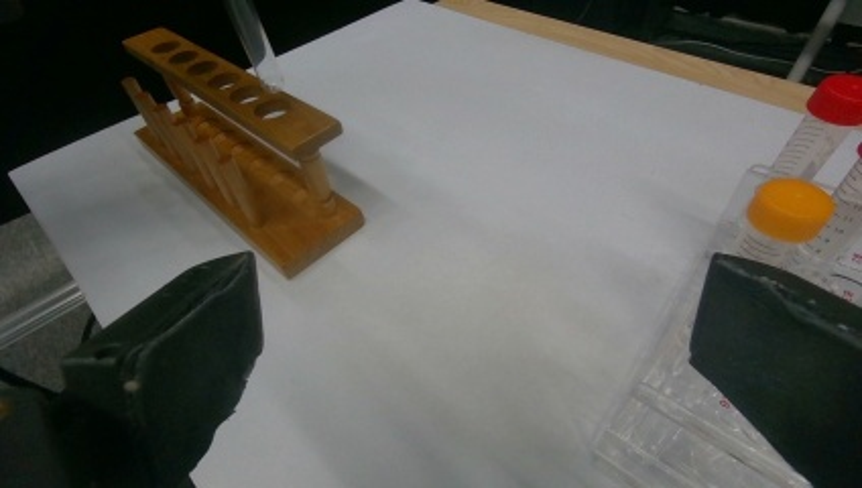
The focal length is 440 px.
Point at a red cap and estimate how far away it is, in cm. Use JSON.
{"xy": [836, 96], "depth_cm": 17.1}
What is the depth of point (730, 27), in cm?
179.0
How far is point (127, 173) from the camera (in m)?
0.379
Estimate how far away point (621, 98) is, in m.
0.411
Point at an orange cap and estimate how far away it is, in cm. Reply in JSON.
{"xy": [791, 208], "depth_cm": 14.0}
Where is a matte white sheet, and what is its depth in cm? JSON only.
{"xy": [537, 163], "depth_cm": 35.4}
